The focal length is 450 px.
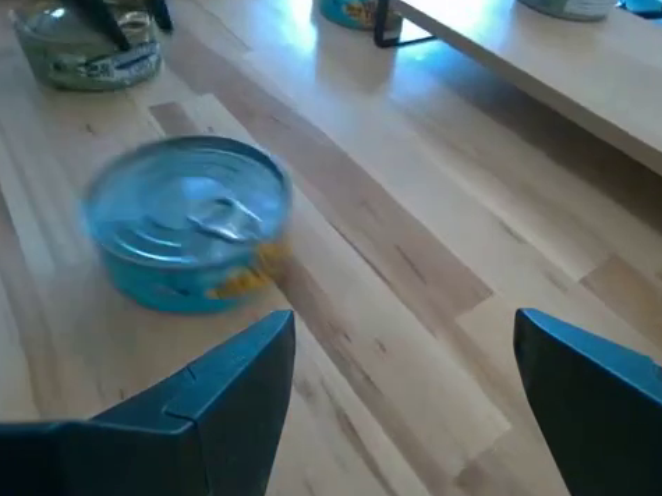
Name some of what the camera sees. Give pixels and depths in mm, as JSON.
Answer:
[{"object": "tin", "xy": [188, 223], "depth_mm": 188}]

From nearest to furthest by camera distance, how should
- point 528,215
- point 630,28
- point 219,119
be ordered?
point 528,215 < point 219,119 < point 630,28

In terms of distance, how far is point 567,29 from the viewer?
13.52 inches

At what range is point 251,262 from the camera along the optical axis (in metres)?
0.186

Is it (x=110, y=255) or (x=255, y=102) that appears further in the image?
(x=255, y=102)

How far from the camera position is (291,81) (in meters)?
0.341

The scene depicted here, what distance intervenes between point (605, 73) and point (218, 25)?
31.1 centimetres

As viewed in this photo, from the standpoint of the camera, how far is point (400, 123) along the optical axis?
31.2 centimetres

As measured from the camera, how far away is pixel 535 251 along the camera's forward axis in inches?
9.32

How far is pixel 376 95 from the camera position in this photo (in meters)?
0.336

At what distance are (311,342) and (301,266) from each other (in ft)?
0.136

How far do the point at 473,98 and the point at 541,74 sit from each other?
0.066 meters

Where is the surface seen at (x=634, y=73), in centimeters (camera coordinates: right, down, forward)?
(21.4, -12.3, 30.0)

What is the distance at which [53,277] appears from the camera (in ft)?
0.676

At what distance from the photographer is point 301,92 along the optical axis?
0.331 m

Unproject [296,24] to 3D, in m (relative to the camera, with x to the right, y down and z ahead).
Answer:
(-0.031, -0.203, 0.413)

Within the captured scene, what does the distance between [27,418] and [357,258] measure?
0.472 feet

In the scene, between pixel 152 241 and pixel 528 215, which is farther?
pixel 528 215
